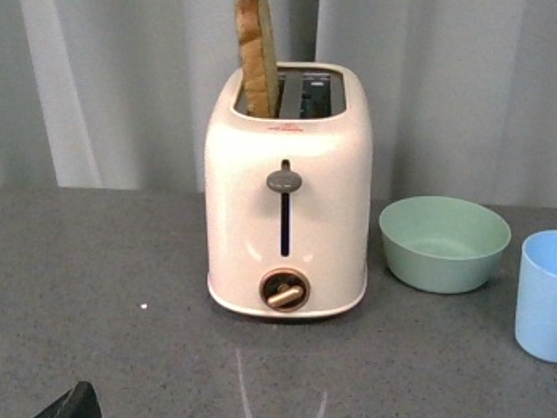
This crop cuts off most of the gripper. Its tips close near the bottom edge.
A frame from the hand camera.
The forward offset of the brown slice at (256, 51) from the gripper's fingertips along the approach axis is 17.1 inches.
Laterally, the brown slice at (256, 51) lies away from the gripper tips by 1.4 inches left.
